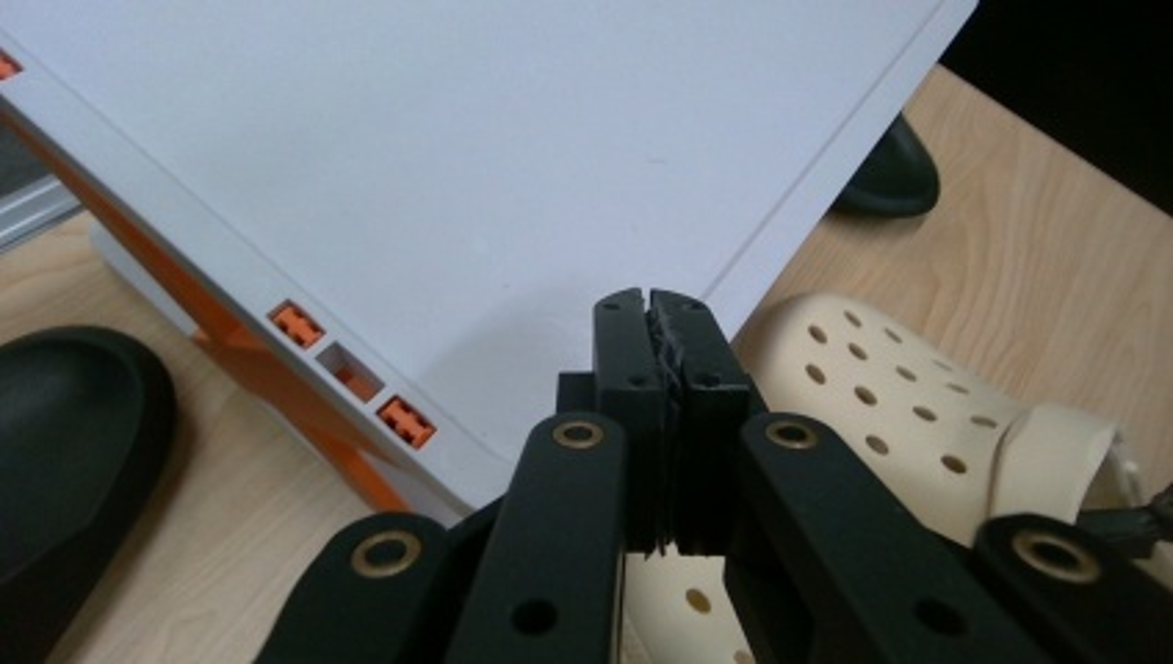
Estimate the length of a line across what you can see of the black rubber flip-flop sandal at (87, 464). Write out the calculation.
True span ≈ 10.3 cm
Edge pixels: (87, 327), (87, 596)
Span in the image = 596 - 327 = 269 px
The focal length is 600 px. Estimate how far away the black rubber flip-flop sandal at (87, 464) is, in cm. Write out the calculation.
Depth = focal length * true span / span in the image = 600 * 10.3 / 269 = 23.0 cm
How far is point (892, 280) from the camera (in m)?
0.369
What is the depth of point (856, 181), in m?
0.371
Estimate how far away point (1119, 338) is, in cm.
38.3
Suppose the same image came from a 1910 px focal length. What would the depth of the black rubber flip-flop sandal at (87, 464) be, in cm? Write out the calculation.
Depth = focal length * true span / span in the image = 1910 * 10.3 / 269 = 73.1 cm
